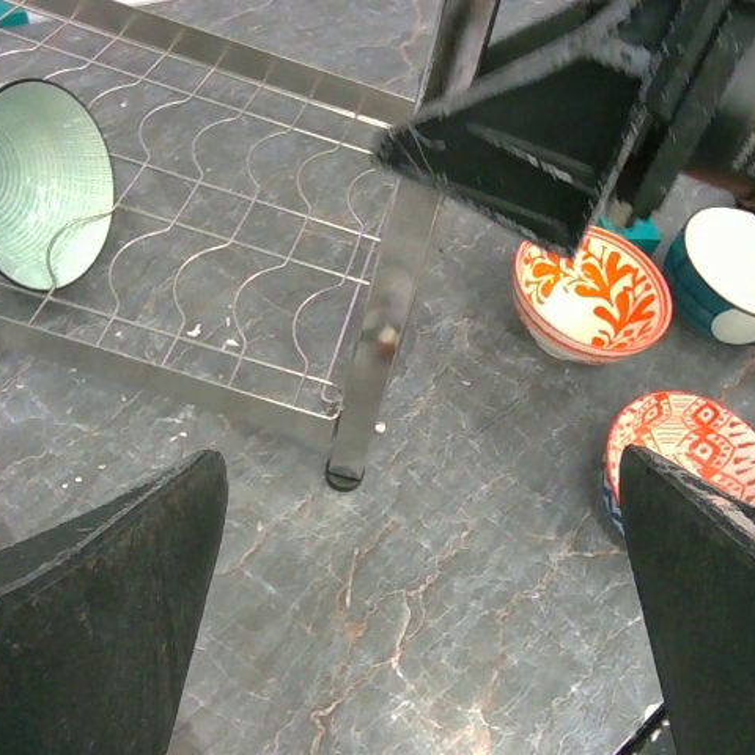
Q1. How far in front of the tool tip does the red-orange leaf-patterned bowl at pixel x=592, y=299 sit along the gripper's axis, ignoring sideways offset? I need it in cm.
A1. 29.2 centimetres.

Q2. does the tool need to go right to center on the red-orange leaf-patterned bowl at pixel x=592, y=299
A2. Yep.

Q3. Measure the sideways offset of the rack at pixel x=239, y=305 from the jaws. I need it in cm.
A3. 12.5 centimetres left.

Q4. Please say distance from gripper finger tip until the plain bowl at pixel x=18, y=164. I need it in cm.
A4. 35.1 centimetres.

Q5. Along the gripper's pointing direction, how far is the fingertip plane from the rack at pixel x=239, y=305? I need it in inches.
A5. 10.0 inches.

